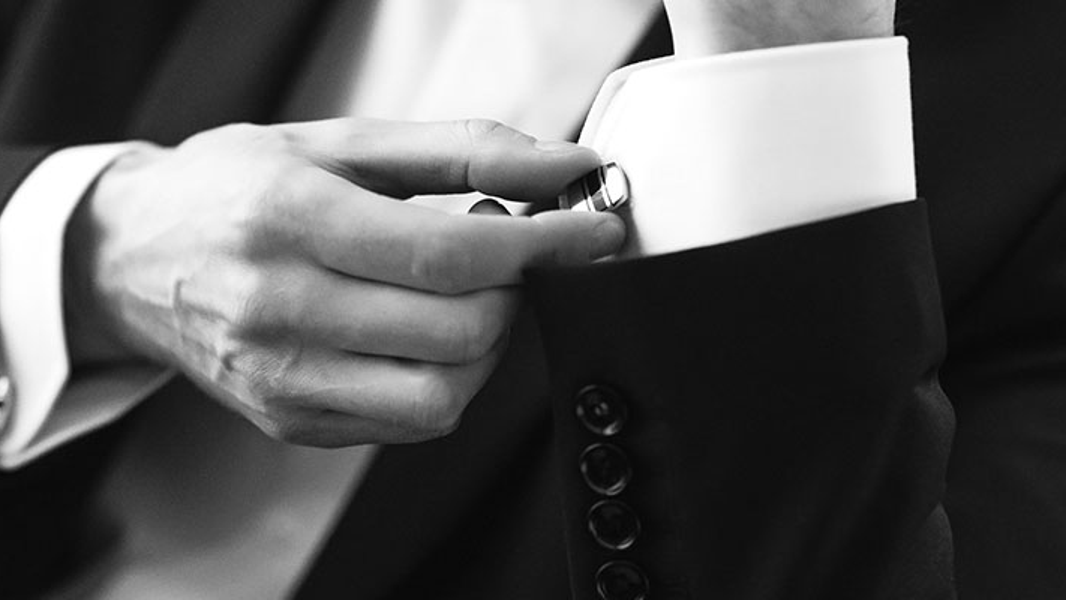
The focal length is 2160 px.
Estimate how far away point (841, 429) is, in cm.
56.4
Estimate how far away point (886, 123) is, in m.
0.561
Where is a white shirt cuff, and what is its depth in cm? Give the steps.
Location: (756, 140)
Opposite edges: (603, 158), (909, 116)
Apparent size = √((909 − 603)² + (158 − 116)²) = 309 px
True size ≈ 8.0 cm
Distance = focal length × true size / apparent size = 2160 × 8.0 / 309 = 55.9 cm
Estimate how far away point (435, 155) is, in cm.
58.2
